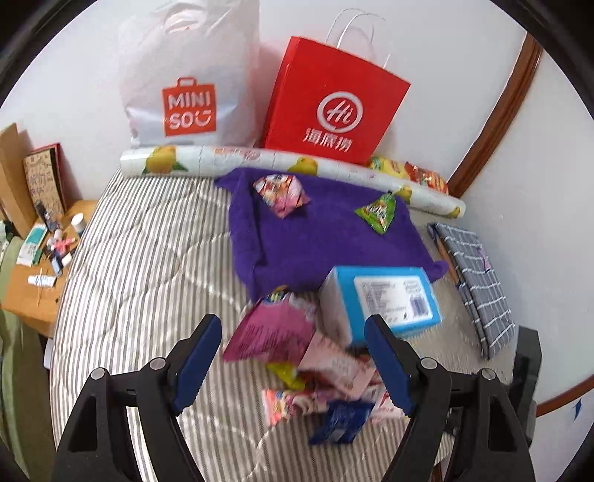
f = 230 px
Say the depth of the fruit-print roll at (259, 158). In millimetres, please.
350

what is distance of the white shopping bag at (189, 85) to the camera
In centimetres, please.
23.9

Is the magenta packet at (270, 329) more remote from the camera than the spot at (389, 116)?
No.

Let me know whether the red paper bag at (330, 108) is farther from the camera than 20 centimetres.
Yes.

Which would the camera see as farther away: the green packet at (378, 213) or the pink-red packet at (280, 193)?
green packet

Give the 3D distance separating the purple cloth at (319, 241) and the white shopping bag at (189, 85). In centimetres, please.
31.8

